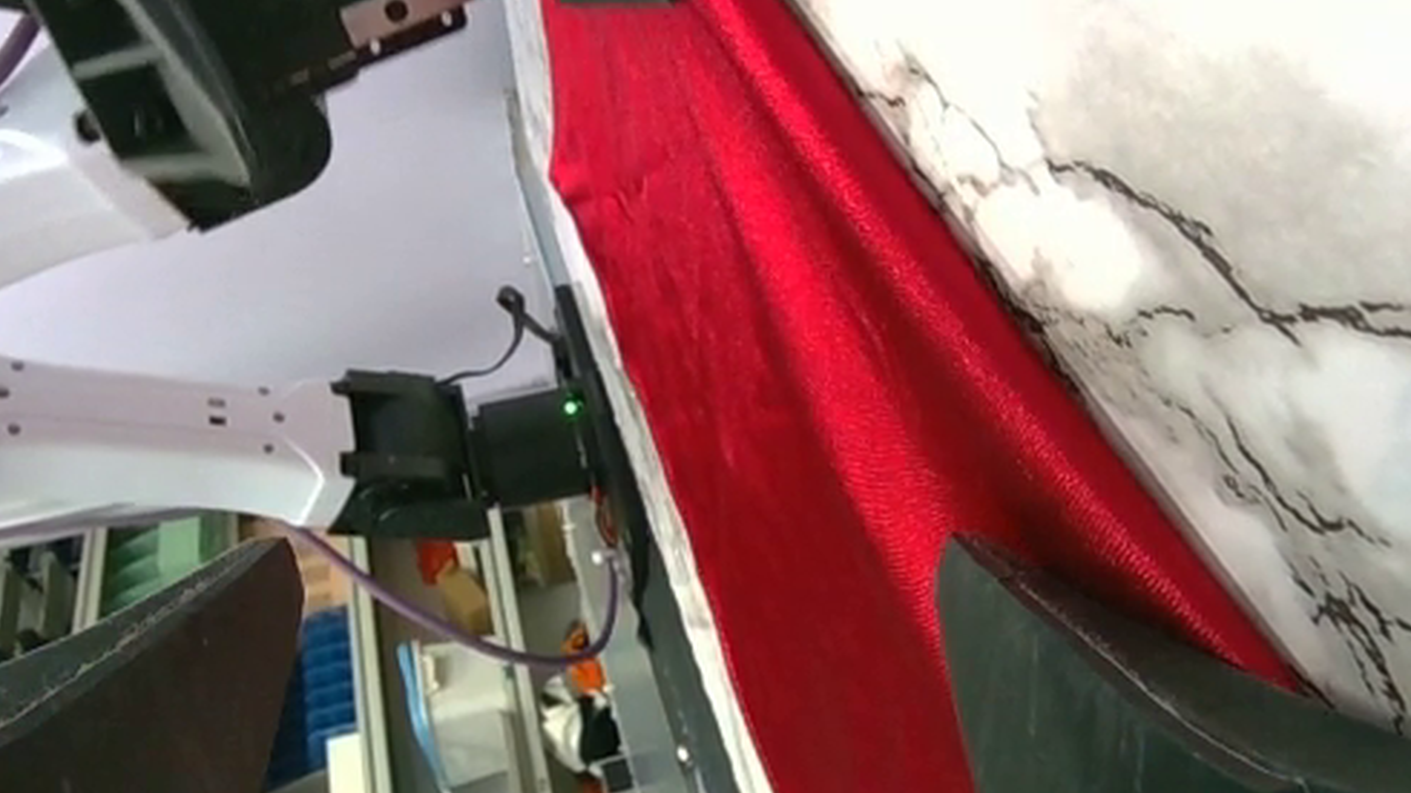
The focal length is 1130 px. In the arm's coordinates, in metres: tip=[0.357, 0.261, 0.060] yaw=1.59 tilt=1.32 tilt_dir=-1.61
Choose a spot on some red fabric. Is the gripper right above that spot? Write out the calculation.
Red fabric: at (854, 406)
Where the gripper would land: (941, 488)
Offset right in the image ≈ -0.030 m
Offset up in the image ≈ -0.013 m, ignoring height (the point only appears above the landing spot because of the viewpoint)
Image right, in the arm's axes = (cos(yaw), sin(yaw)) = (cos(1.59), sin(1.59)) = (-0.019, 1.000)
Image up, in the arm's axes = (-sin(yaw), cos(yaw)) = (-1.000, -0.019)
Move = offset right × image right + offset up × image up = -0.030 × (-0.019, 1.000) + (-0.013) × (-1.000, -0.019) = (0.014, -0.030) m
Target = tip + move = (0.357, 0.261) + (0.014, -0.030) = (0.371, 0.231) m
Distance to move = √(0.014² + (-0.030)²) = 0.033 m
Lined up (within 0.02 m)? 0.033 ≥ 0.02, so no
